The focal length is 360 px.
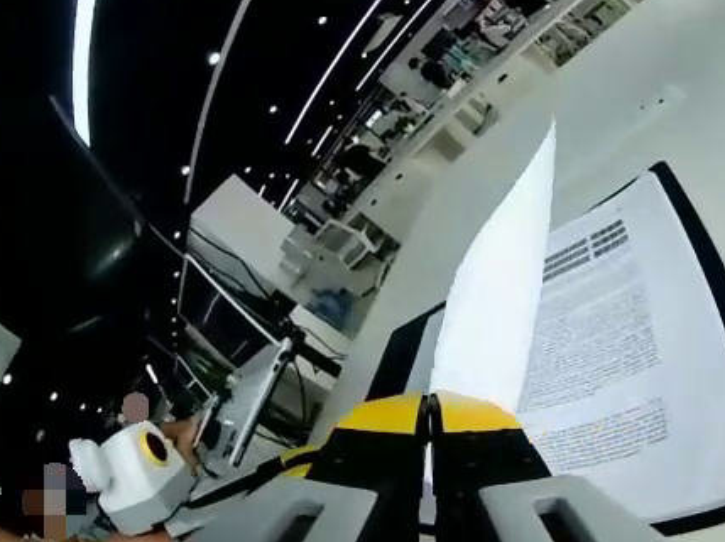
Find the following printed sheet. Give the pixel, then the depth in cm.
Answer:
(627,336), 19.0 cm

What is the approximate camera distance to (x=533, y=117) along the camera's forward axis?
2.276 ft

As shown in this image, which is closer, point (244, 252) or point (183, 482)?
point (183, 482)

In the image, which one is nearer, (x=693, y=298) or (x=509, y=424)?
(x=509, y=424)

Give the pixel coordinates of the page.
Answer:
(501, 286)

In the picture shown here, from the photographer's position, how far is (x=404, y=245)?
95.1 cm

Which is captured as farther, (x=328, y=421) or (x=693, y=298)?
(x=328, y=421)

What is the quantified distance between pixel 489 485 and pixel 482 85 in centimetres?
249.0

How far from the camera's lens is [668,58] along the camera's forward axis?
0.307 m

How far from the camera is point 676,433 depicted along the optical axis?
0.117m

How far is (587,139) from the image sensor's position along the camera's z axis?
418 millimetres

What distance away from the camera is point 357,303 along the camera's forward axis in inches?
155.25

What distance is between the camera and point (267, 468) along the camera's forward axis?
0.227 meters

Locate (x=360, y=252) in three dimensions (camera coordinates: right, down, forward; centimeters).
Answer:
(-1.7, -17.7, 342.9)

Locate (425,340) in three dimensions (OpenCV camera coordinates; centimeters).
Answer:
(8.6, 9.8, 49.0)

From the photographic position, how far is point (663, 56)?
0.322 meters

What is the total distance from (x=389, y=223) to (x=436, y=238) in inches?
92.20

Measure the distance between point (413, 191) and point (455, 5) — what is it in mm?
3392

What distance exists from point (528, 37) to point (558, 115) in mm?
1967
